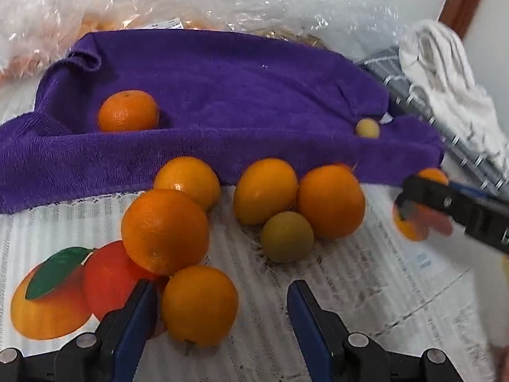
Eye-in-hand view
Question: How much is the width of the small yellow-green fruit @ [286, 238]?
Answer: 2.7 centimeters

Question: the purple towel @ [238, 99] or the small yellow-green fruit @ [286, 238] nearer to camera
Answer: the small yellow-green fruit

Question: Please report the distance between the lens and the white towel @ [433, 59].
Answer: 29.5 centimeters

